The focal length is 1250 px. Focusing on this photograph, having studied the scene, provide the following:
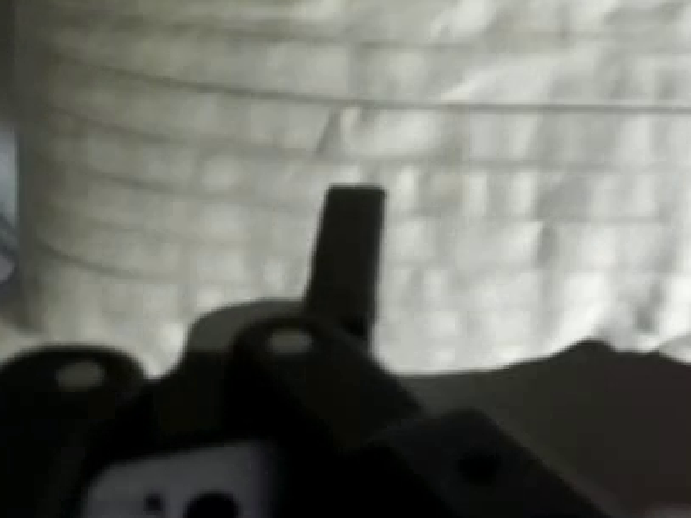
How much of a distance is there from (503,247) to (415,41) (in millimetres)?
46

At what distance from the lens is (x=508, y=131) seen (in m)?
0.241

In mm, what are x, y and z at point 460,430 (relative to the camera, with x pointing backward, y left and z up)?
(-99, -9, -13)

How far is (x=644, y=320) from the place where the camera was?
263 mm

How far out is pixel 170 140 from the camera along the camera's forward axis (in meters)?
0.261

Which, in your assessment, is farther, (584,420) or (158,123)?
(584,420)

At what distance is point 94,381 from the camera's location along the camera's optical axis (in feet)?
0.367

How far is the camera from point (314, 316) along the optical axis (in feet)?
0.411

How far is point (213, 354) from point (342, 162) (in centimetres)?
12.9

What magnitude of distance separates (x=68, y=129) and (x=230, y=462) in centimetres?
17.0

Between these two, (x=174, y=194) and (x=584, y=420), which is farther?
(x=584, y=420)

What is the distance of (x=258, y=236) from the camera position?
265 millimetres

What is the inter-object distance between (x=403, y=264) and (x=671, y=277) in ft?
0.181

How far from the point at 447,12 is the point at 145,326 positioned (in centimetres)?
10.1

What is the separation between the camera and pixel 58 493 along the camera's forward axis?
99 mm

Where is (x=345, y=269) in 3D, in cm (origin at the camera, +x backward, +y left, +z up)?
(-13.5, 0.0, -0.1)

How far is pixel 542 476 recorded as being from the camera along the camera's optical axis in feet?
0.307

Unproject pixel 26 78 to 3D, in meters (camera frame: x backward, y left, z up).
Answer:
(-0.282, 0.071, 0.041)

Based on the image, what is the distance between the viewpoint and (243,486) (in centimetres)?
11.8

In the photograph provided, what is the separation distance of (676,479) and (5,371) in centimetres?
36.3
